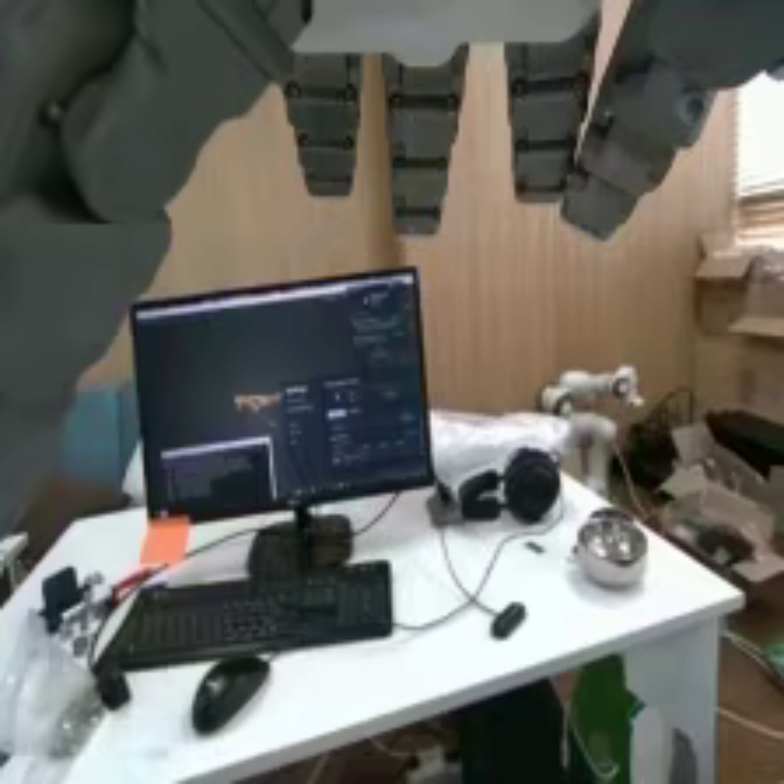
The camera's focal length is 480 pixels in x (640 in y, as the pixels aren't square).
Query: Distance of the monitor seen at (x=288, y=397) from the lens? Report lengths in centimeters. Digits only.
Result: 90.9
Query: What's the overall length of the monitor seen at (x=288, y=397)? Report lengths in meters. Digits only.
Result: 0.535
